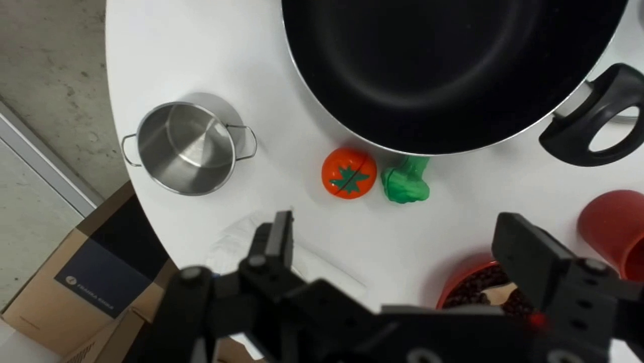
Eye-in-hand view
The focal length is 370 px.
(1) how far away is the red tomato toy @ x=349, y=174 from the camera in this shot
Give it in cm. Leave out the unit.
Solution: 38.0
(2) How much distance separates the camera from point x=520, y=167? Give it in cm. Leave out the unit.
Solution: 41.7
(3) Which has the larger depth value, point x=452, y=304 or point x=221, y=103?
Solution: point x=452, y=304
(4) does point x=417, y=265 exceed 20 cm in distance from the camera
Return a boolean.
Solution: True
